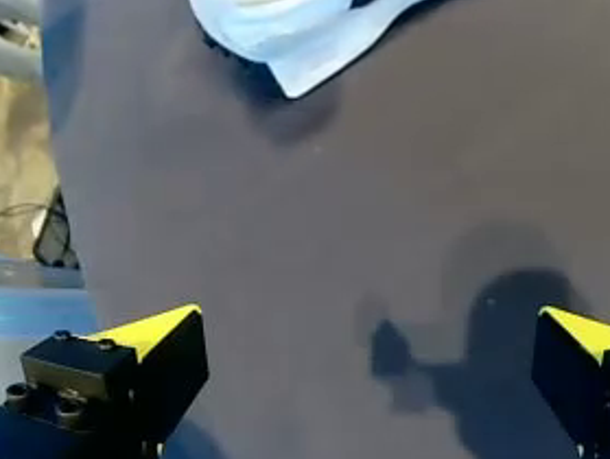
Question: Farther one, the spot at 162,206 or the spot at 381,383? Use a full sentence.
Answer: For the spot at 162,206 versus the spot at 381,383, the deeper object is the spot at 162,206.

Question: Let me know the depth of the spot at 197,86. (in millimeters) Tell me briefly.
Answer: The depth of the spot at 197,86 is 347 mm.

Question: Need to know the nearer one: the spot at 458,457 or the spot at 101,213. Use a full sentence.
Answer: Of the spot at 458,457 and the spot at 101,213, the camera is closer to the spot at 458,457.

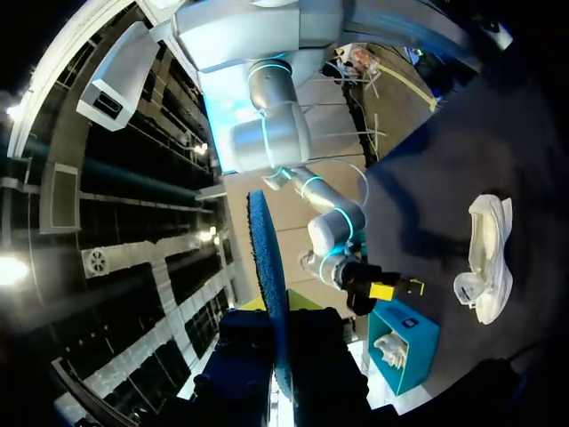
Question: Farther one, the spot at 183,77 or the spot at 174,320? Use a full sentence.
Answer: For the spot at 183,77 versus the spot at 174,320, the deeper object is the spot at 183,77.

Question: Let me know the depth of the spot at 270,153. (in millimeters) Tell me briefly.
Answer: The depth of the spot at 270,153 is 373 mm.

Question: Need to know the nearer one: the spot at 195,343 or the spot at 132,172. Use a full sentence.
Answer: Of the spot at 195,343 and the spot at 132,172, the camera is closer to the spot at 132,172.

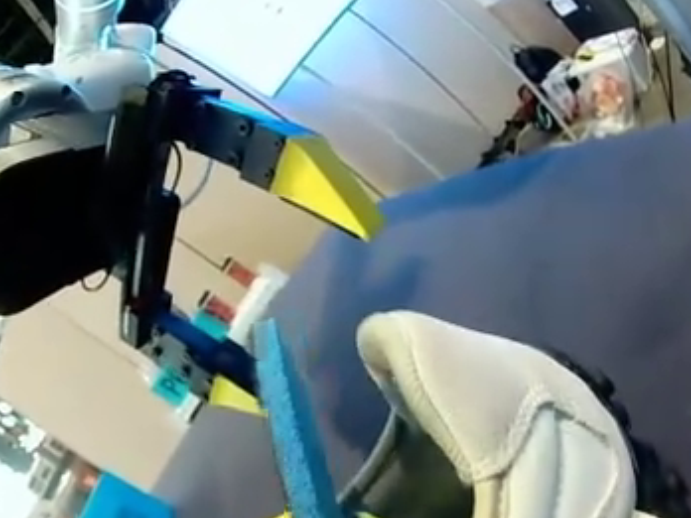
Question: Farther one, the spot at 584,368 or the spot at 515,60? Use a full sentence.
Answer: For the spot at 584,368 versus the spot at 515,60, the deeper object is the spot at 515,60.

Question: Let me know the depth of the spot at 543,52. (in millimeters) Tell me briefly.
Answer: The depth of the spot at 543,52 is 2053 mm.

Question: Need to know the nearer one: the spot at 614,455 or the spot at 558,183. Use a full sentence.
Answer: Of the spot at 614,455 and the spot at 558,183, the camera is closer to the spot at 614,455.

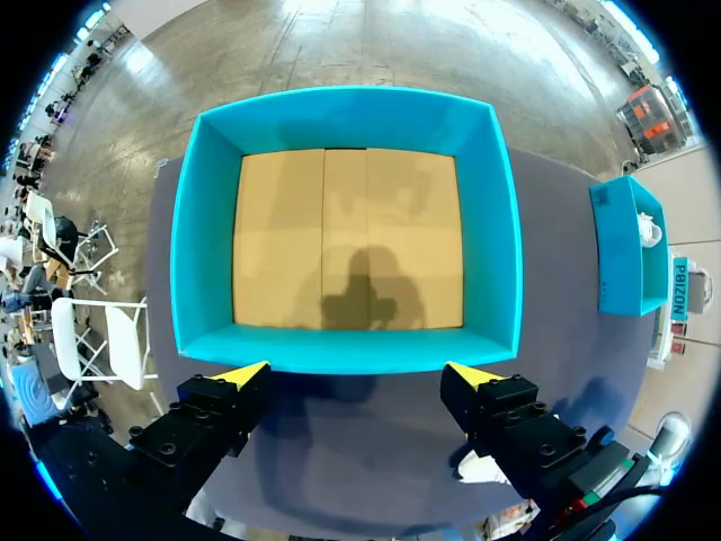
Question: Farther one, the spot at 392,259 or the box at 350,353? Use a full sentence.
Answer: For the spot at 392,259 versus the box at 350,353, the deeper object is the spot at 392,259.

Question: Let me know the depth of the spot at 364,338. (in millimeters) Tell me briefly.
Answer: The depth of the spot at 364,338 is 294 mm.

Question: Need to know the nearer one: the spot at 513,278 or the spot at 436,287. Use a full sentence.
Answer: Of the spot at 513,278 and the spot at 436,287, the camera is closer to the spot at 513,278.

